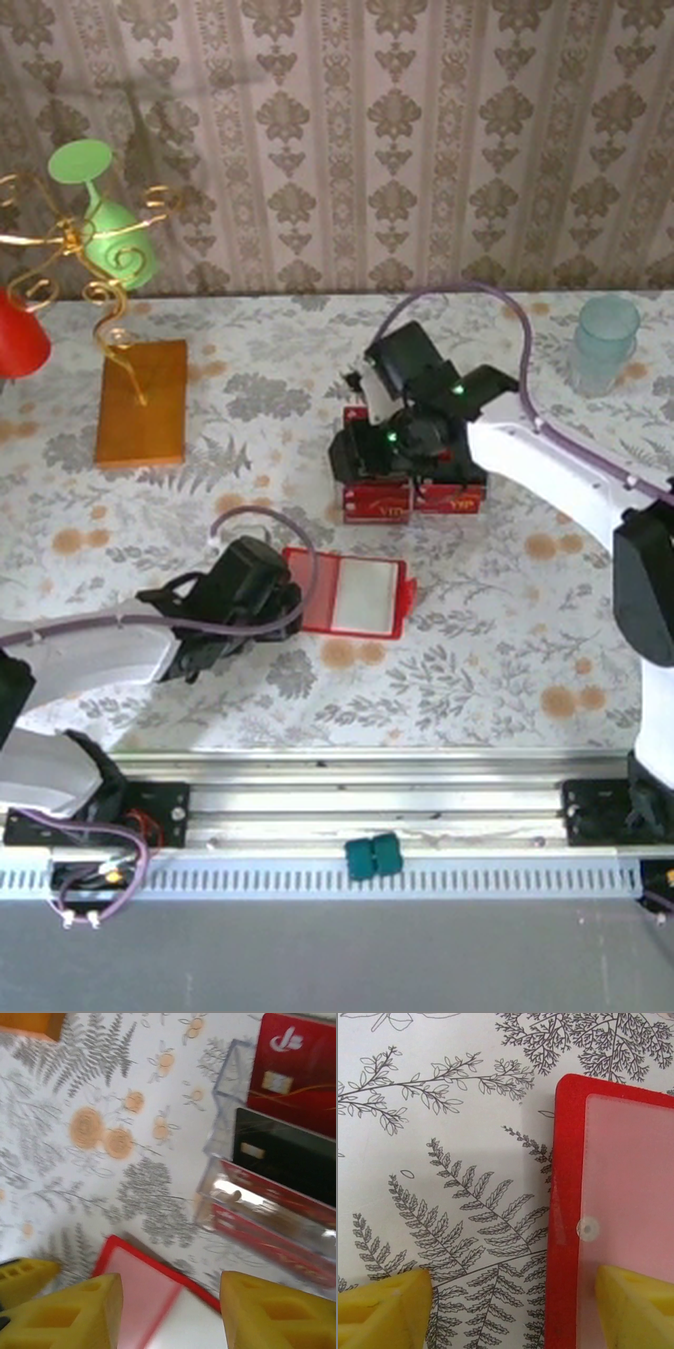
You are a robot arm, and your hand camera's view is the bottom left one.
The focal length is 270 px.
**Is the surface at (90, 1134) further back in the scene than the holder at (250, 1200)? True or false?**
True

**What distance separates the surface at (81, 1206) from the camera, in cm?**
Approximately 26.6cm

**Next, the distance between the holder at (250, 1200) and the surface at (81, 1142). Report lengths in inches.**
Approximately 6.6in

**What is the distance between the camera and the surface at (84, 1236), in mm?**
Approximately 264mm

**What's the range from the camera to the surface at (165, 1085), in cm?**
Approximately 23.0cm

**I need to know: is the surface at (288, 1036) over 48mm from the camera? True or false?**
True

